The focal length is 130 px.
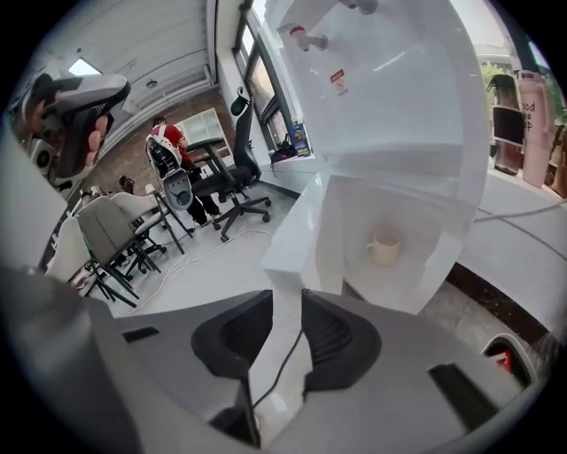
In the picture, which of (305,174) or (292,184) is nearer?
(305,174)

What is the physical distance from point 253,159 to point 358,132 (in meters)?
0.973

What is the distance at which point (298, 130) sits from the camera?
1027mm

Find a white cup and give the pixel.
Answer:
[383, 248]

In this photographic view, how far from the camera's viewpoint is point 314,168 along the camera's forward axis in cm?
78.5

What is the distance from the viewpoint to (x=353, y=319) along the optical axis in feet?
0.180

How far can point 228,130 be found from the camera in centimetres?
238.1

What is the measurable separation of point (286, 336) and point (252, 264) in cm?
44.7

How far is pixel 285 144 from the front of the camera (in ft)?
5.049

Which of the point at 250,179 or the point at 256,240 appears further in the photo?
the point at 250,179

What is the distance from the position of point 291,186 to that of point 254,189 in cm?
125.3

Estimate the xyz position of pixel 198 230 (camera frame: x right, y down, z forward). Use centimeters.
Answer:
(-116.9, 5.8, 157.4)

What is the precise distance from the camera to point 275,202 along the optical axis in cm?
146.1

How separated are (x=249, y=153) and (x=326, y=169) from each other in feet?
2.888

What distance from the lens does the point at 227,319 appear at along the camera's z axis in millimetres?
58

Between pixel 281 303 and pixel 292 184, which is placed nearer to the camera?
pixel 281 303

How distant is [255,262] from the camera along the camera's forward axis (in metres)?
0.751

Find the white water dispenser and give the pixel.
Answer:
(399,97)

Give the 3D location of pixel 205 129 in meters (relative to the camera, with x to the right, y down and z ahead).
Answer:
(-1.711, -2.017, 2.188)
